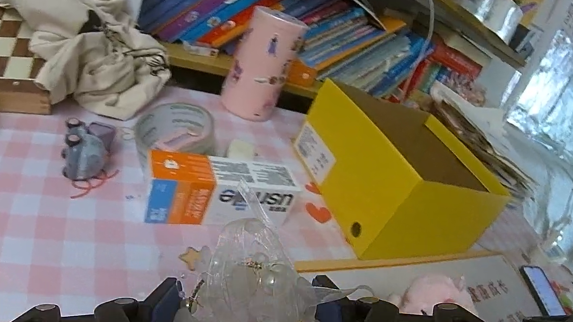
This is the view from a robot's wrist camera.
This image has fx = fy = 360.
- Is the pink cylinder @ [273, 36] narrower than a width of 0.1 m? Yes or no?
- yes
- Which way must the pink cylinder @ [273, 36] move to reach the yellow box @ [402, 187], left or right?
- right
- As the image shows it, is the pink cylinder @ [273, 36] left or right of the cream cloth @ [115, 69]?
- right
- Moving the yellow box @ [402, 187] toward the cream cloth @ [115, 69]: up or down, as seen in the picture?
- up
